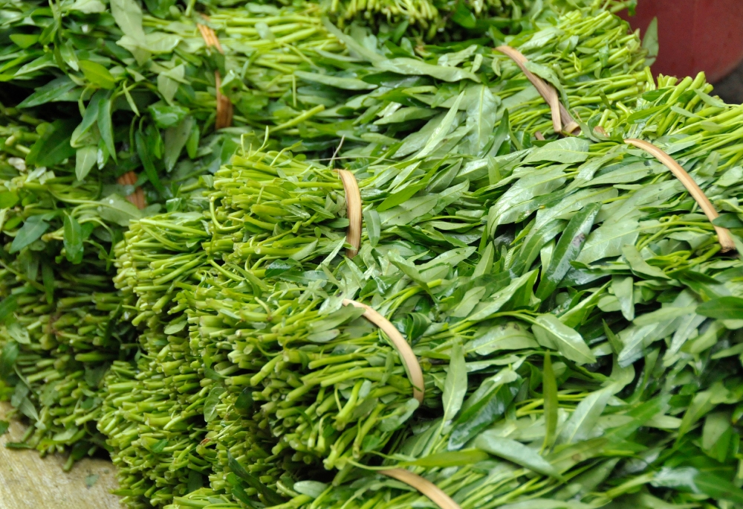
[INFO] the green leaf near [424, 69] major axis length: 123 millimetres
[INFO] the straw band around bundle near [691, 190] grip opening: 10 millimetres
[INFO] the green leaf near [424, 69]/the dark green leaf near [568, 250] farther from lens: the green leaf
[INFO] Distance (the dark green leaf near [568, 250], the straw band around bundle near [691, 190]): 119 millimetres
